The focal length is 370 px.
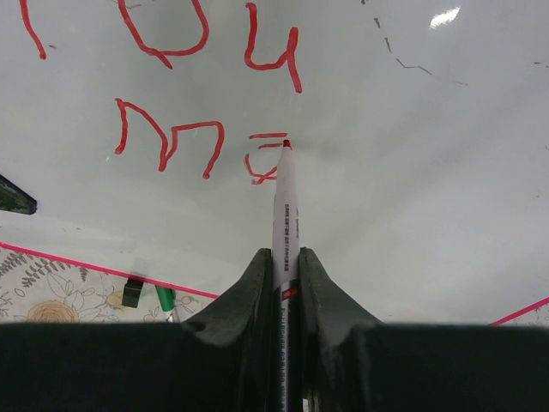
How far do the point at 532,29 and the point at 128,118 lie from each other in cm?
17.1

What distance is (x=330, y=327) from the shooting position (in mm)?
72

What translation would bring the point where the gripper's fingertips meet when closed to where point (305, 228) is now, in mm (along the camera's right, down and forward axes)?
(15, -6, 83)

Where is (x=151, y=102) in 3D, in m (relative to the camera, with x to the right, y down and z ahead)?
(-0.056, -0.047, 0.171)

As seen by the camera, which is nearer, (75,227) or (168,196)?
(168,196)

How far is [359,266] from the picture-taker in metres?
0.260

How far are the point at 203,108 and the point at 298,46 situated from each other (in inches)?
2.08

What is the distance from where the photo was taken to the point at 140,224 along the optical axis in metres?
0.249

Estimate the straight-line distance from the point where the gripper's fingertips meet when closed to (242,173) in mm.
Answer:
67

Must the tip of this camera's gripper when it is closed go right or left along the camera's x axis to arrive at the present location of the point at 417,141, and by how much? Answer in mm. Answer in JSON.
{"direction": "right", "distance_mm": 62}

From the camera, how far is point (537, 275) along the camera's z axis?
0.815ft

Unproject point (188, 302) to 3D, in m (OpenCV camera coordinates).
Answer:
(-0.079, 0.089, 0.342)

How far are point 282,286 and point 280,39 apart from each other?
92mm

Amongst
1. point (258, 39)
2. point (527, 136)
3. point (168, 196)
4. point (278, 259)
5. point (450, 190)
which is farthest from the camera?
point (168, 196)

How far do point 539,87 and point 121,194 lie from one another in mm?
218

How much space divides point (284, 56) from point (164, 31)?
1.85 inches

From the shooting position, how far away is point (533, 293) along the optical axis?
0.268 m

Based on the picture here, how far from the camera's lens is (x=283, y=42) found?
142 millimetres

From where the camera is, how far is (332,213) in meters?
0.218

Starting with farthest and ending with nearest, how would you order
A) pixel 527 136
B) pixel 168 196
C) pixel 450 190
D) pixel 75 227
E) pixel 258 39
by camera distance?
pixel 75 227
pixel 168 196
pixel 450 190
pixel 527 136
pixel 258 39

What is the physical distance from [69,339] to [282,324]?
7.7cm

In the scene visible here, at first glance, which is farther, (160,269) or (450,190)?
(160,269)

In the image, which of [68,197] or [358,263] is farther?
[358,263]

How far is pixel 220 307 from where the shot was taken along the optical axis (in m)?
0.087

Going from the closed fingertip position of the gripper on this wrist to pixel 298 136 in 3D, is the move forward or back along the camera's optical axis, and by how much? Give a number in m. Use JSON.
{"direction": "forward", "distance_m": 0.028}

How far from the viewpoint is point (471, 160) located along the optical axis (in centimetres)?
17.6

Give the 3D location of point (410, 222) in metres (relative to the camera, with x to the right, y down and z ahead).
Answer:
(0.081, 0.010, 0.217)
